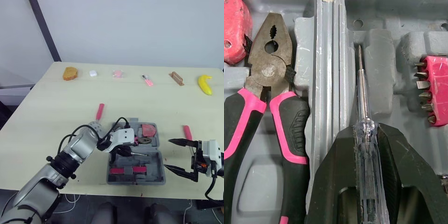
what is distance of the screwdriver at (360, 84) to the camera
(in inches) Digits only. 4.4
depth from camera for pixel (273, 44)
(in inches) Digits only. 4.8
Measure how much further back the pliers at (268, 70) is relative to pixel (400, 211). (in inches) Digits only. 2.0
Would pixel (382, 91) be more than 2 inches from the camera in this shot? yep
